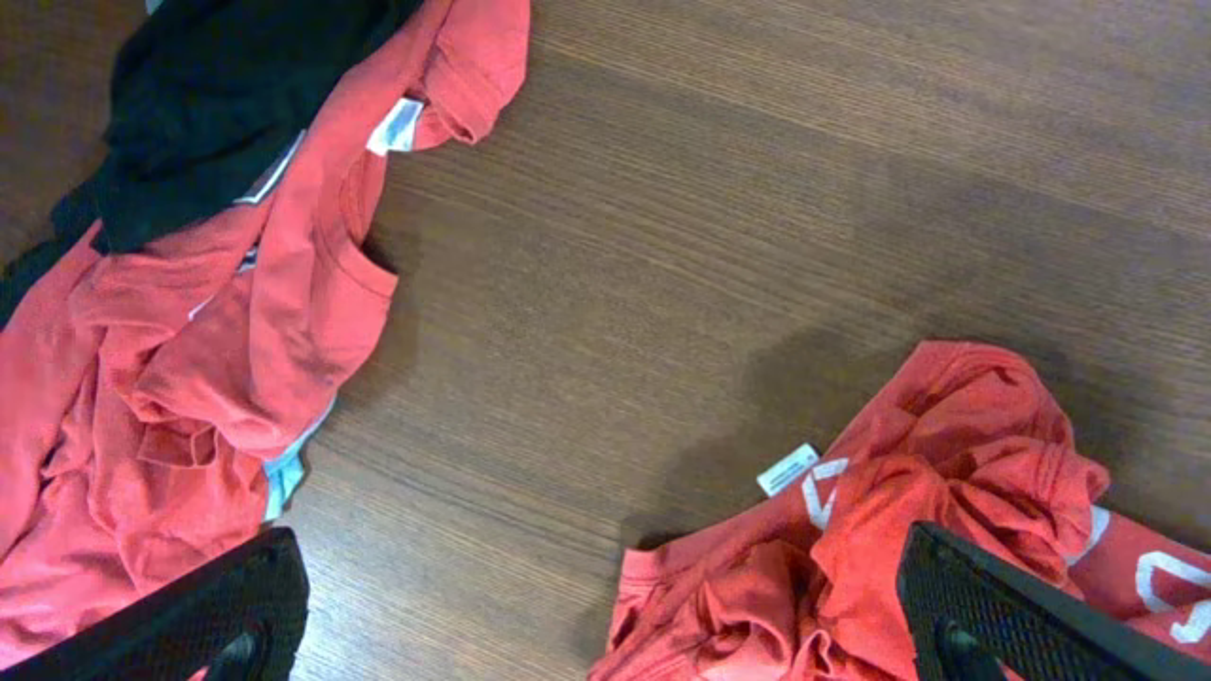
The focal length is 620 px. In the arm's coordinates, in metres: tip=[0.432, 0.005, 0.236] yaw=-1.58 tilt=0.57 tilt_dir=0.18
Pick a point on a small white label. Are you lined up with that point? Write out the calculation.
Small white label: at (788, 470)
Going straight down, the gripper lands at: (660, 450)
Gap right in the image ≈ 0.067 m
Gap up in the image ≈ -0.009 m
Image right, in the arm's axes = (cos(yaw), sin(yaw)) = (cos(-1.58), sin(-1.58)) = (-0.009, -1.000)
Image up, in the arm's axes = (-sin(yaw), cos(yaw)) = (1.000, -0.009)
Move = gap right × image right + gap up × image up = 0.067 × (-0.009, -1.000) + (-0.009) × (1.000, -0.009) = (-0.010, -0.067) m
Target = tip + move = (0.432, 0.005) + (-0.010, -0.067) = (0.422, -0.062) m
Length of the move = √((-0.010)² + (-0.067)²) = 0.068 m
Lined up (within 0.02 m)? 0.068 ≥ 0.02, so no
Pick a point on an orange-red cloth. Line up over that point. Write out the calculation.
Orange-red cloth: at (759, 602)
Going straight down, the gripper lands at: (660, 450)
Gap right in the image ≈ 0.046 m
Gap up in the image ≈ -0.062 m
Image right, in the arm's axes = (cos(yaw), sin(yaw)) = (cos(-1.58), sin(-1.58)) = (-0.009, -1.000)
Image up, in the arm's axes = (-sin(yaw), cos(yaw)) = (1.000, -0.009)
Move = gap right × image right + gap up × image up = 0.046 × (-0.009, -1.000) + (-0.062) × (1.000, -0.009) = (-0.062, -0.045) m
Target = tip + move = (0.432, 0.005) + (-0.062, -0.045) = (0.370, -0.040) m
Length of the move = √((-0.062)² + (-0.045)²) = 0.077 m
Lined up already (within 0.02 m)? 0.077 ≥ 0.02, so no
